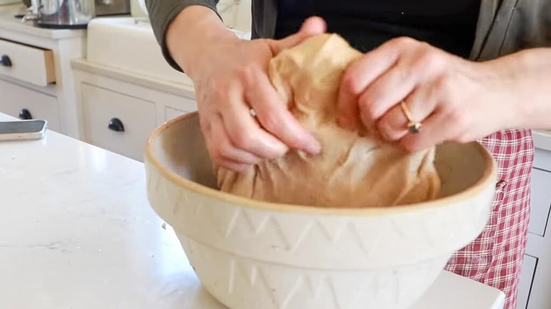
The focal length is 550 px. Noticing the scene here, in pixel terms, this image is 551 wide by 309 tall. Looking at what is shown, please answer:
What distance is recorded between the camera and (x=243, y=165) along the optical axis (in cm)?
41

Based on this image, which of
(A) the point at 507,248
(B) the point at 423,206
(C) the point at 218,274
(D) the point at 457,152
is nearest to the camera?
(B) the point at 423,206

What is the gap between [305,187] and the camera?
1.38 ft

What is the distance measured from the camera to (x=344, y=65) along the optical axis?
15.0 inches

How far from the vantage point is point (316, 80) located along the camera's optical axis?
1.26 feet

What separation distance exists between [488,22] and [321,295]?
38 cm

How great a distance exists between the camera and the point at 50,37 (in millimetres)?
1632

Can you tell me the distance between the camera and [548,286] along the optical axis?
1.08m

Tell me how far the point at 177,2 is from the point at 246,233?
318mm

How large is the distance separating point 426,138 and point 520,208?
397mm

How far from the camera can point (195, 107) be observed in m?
1.42

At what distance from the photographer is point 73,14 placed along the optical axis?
1683 millimetres

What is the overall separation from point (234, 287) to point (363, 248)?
107mm

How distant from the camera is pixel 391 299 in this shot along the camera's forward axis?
391mm

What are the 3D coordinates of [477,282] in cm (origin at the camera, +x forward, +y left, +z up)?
(49, -18, -11)

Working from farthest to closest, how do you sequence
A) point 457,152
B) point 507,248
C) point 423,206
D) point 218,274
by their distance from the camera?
point 507,248, point 457,152, point 218,274, point 423,206

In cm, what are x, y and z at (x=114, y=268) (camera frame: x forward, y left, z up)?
(49, 14, -10)

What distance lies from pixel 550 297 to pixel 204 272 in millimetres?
926

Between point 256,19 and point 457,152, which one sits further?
point 256,19

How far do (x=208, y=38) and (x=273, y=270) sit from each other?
0.72 feet

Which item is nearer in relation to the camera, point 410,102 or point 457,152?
point 410,102

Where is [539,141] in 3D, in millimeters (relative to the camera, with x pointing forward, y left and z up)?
(972, -463, 23)

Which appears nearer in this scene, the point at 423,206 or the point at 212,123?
the point at 423,206
